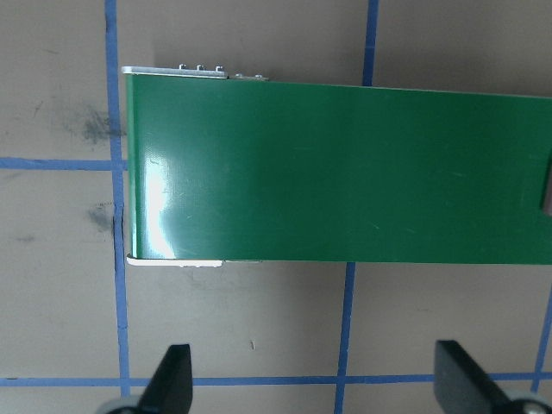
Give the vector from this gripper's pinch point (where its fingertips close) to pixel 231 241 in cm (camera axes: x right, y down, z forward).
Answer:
(-5.3, -2.8, 18.3)

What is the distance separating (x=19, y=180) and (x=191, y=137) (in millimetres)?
192

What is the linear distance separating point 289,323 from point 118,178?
0.770ft

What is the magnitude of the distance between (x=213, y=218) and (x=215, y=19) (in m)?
0.187

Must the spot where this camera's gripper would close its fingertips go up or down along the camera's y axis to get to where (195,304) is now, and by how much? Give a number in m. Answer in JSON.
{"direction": "down", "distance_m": 0.046}

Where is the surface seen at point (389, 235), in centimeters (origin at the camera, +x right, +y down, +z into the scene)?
(9.8, 2.7, 35.8)

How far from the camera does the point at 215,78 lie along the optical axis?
1.040 ft

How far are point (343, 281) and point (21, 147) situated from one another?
349 mm

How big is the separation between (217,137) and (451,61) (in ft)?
0.813

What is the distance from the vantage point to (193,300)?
0.424 meters

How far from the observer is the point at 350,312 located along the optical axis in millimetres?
442

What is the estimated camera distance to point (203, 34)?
372mm

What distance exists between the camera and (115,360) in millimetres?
431

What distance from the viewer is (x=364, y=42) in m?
0.385

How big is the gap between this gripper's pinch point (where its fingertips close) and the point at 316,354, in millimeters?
309

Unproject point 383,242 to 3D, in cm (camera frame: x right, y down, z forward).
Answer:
(9.3, 3.3, 35.9)

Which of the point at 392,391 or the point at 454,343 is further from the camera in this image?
the point at 392,391

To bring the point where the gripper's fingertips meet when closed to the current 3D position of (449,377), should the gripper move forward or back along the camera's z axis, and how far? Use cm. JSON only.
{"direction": "back", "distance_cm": 2.9}

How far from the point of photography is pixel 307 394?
0.458 metres

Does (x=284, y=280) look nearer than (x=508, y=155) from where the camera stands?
No

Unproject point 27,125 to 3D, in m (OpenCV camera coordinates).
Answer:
(-0.239, -0.076, 0.376)

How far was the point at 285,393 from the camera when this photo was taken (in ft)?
1.496

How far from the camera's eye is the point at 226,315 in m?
0.430

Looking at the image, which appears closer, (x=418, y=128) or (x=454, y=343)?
(x=454, y=343)

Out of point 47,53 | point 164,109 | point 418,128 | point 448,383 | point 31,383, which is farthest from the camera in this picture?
point 31,383

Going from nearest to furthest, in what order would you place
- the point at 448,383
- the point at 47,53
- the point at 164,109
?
1. the point at 448,383
2. the point at 164,109
3. the point at 47,53

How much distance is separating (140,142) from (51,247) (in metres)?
0.168
